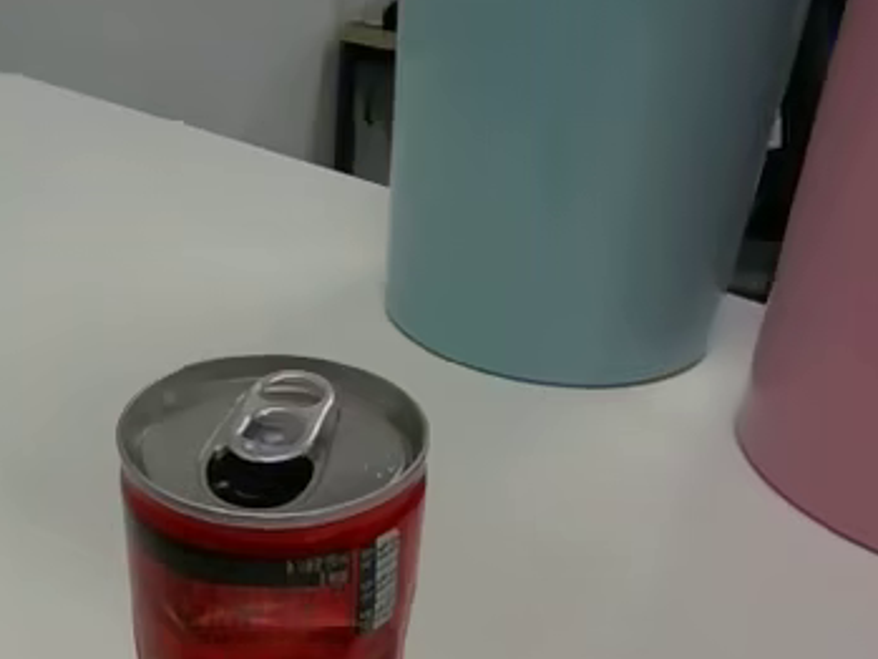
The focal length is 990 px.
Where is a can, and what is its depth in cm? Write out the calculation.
Location: (270, 645)
Edges: (134, 637), (403, 637)
Span in pixels = 403 - 134 = 269 px
Actual span ≈ 4.7 cm
Distance from the camera = focal length * actual span / span in pixels = 990 * 4.7 / 269 = 17.3 cm
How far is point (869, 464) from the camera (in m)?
0.303
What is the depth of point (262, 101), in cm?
180.9
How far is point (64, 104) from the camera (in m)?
0.781
